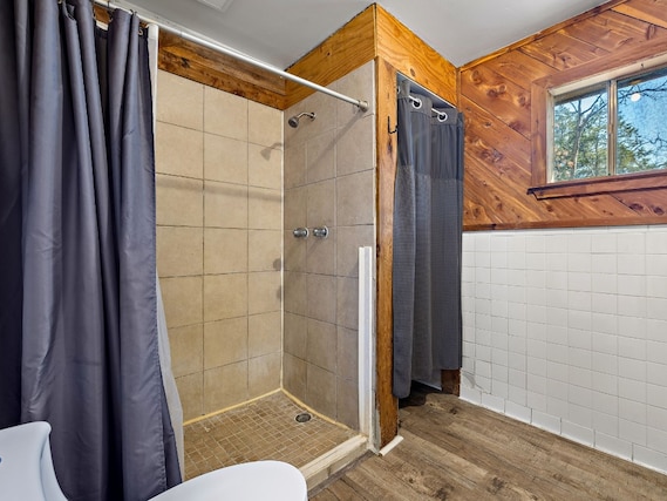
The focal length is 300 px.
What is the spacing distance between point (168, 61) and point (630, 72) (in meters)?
2.50

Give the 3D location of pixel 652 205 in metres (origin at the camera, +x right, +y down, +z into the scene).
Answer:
(1.53, -0.21, 1.41)

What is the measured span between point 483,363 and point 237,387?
166 centimetres

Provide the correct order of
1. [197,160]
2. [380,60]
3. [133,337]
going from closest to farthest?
[133,337]
[380,60]
[197,160]

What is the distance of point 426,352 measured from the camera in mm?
1778

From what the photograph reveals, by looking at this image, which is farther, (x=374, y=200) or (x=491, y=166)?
(x=491, y=166)

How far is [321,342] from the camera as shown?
1.87m

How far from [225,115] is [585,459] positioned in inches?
110

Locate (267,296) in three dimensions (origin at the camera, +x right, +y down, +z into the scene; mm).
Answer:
(-476, 333, 2175)

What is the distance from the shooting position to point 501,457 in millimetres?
1500

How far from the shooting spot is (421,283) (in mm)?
1791

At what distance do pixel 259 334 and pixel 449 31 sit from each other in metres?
2.28

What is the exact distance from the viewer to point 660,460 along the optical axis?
138 cm

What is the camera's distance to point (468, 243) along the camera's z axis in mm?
2054

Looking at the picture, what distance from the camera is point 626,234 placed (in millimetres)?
1471

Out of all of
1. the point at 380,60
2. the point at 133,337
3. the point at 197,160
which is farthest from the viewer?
the point at 197,160

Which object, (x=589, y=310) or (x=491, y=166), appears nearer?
(x=589, y=310)

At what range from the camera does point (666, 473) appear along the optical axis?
1361mm

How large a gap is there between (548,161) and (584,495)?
5.41ft

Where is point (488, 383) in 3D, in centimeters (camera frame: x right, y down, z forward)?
(102, 87, 194)

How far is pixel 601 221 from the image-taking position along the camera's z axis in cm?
152

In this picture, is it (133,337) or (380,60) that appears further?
(380,60)

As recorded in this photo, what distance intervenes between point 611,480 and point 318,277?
171 cm
